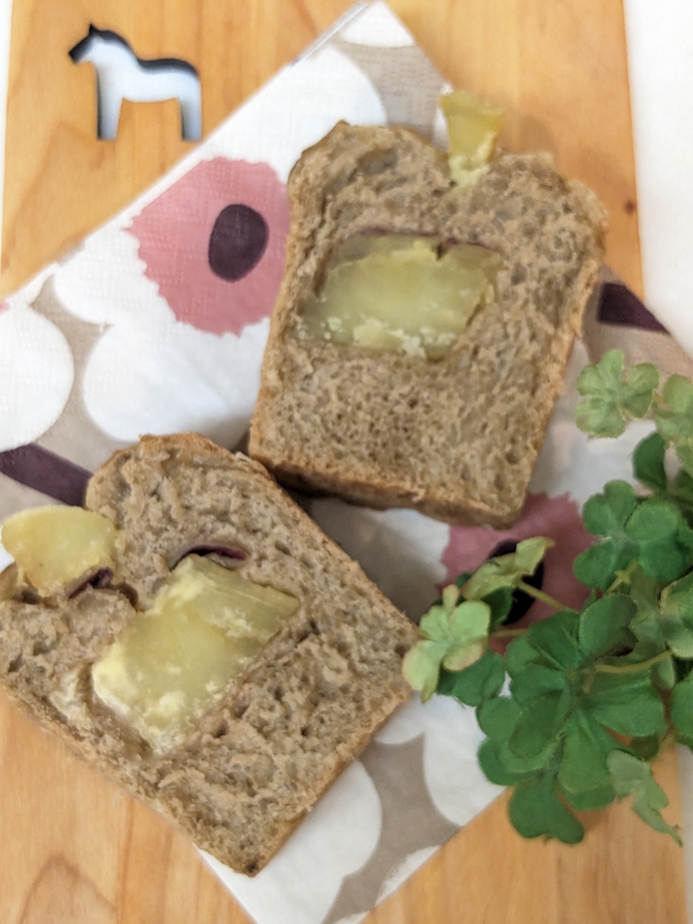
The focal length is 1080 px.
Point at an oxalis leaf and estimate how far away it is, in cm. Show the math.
Position in the image: (447, 640)
Edges: (412, 689), (476, 601)
Size in the image = √((476 - 412)² + (689 - 601)²) = 109 px
True size ≈ 3.3 cm
Depth = focal length × true size / size in the image = 1080 × 3.3 / 109 = 32.7 cm
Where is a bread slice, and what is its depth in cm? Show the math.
Position in the image: (407, 397)
Edges: (380, 506), (499, 156)
Size in the image = √((499 - 380)² + (506 - 156)²) = 370 px
True size ≈ 12.4 cm
Depth = focal length × true size / size in the image = 1080 × 12.4 / 370 = 36.2 cm
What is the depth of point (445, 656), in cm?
32.9
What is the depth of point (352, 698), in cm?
36.4
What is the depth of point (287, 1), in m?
0.401
